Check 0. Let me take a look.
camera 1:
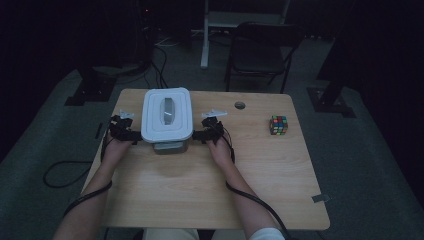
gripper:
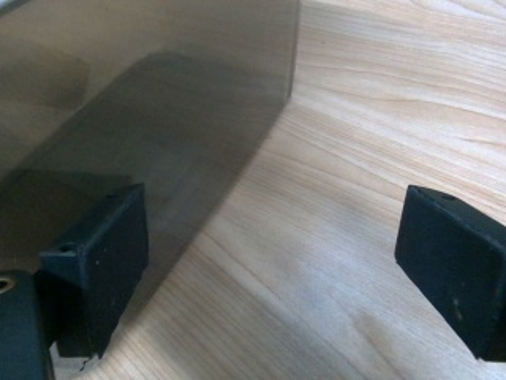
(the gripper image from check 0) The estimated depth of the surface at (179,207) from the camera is 0.166 m.
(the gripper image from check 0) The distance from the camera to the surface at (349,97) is 0.199 m.
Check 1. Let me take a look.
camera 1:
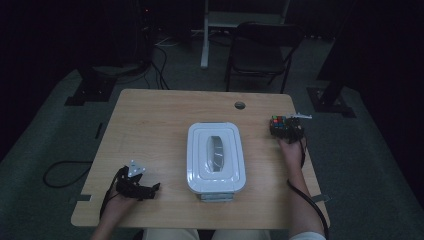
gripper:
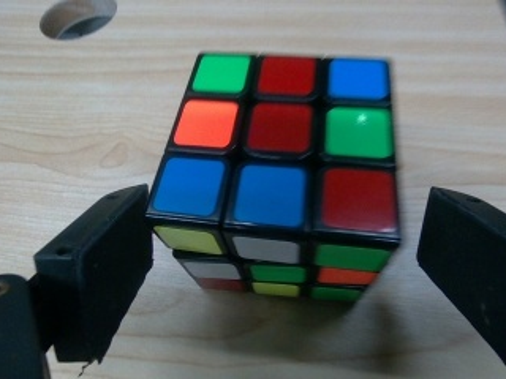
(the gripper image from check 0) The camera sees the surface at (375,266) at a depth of 0.141 m.
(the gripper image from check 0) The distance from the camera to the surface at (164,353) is 0.129 m.
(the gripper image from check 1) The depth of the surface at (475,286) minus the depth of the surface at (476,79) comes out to -0.086 m.
